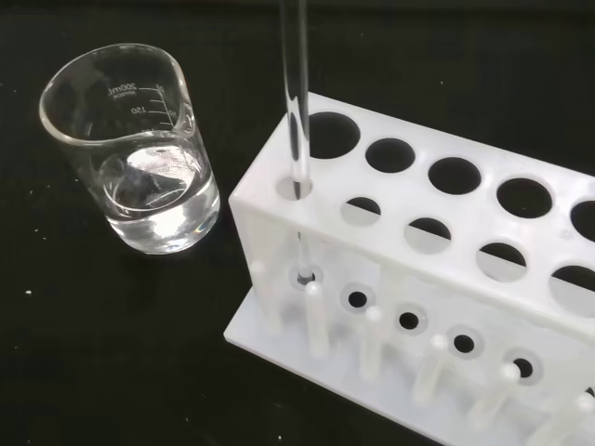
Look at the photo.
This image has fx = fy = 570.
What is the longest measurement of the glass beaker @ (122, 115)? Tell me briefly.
0.112 meters, roughly.

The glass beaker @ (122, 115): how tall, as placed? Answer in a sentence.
It's 0.098 meters tall.

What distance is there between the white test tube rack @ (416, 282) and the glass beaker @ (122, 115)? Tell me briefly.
0.183 meters or so.

